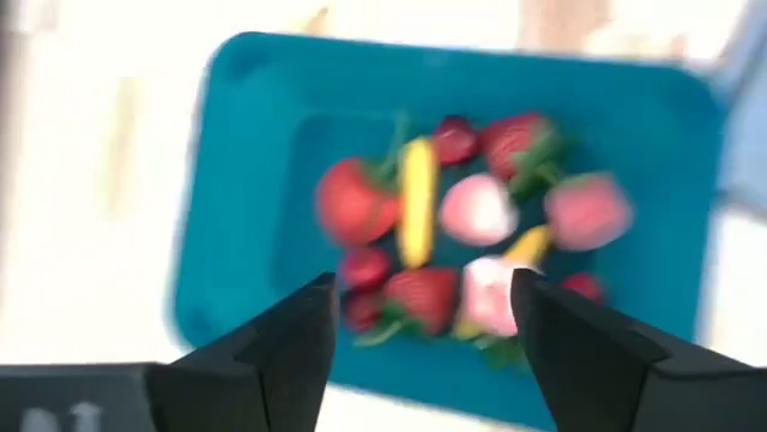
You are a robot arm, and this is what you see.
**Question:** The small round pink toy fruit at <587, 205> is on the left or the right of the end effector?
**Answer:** right

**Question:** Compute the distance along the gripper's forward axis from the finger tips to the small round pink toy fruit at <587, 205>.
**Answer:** 0.057 m

